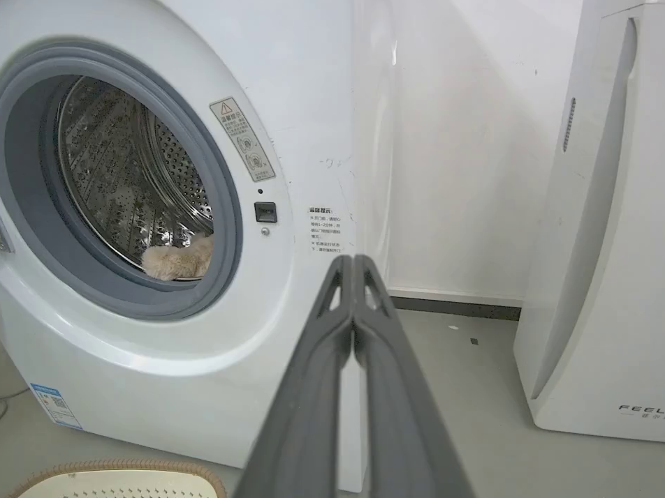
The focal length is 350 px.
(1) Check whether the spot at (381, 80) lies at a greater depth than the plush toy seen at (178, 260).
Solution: no
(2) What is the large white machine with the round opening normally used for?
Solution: Washing clothes
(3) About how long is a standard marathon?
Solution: About 42 kilometres
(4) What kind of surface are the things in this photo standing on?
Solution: A plain grey floor
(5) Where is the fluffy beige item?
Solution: The fluffy beige item is inside the drum of the washing machine.
